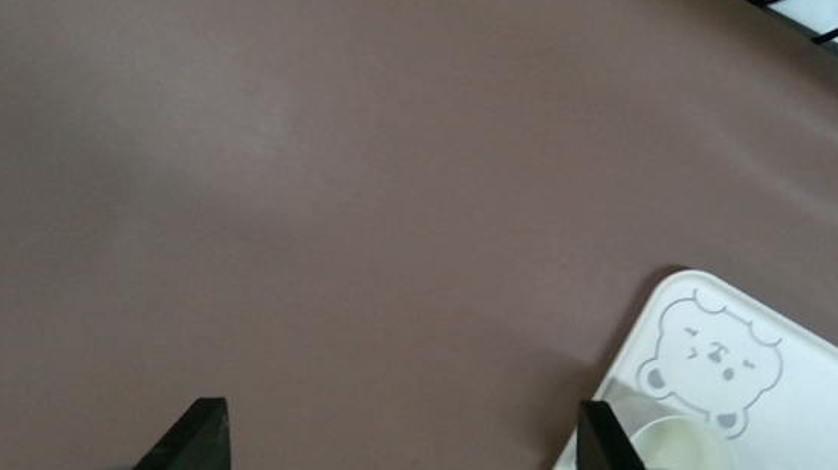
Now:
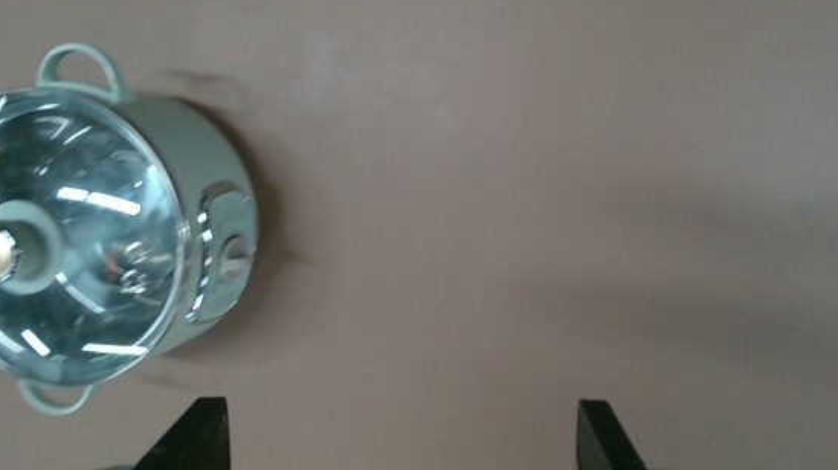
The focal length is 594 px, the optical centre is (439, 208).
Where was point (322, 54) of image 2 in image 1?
out of view
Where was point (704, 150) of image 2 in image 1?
[378, 230]
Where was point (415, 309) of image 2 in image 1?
out of view
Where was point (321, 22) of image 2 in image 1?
out of view
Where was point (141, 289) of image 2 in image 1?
out of view
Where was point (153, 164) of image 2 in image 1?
out of view
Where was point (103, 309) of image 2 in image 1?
out of view
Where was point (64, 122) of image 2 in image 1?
out of view
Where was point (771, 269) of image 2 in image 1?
[410, 386]
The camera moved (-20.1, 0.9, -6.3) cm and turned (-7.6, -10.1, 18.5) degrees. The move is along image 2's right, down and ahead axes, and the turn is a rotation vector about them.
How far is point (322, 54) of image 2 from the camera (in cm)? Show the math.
Same point in image 1: out of view, so can't triangulate
Depth by eye ≈ 55.6 cm
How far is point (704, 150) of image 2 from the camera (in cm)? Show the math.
Same point in image 1: (378, 230)
Lens distortion: small
Corrected for the turn = (378, 230) rotated by (7.6, 10.1, -18.5) degrees = (479, 154)
Shift in x = 479 - 704 = -225 px
Pixels from centre = 479 - 439 = 40 px
Depth = (focal length · move right - pixels from centre · move ahead) / shift = (594 · (-20.1) - 40 · (-6.3)) / (-225) = (-11939.4 - (-252)) / (-225) = -11687.4 / (-225) = 51.9 cm
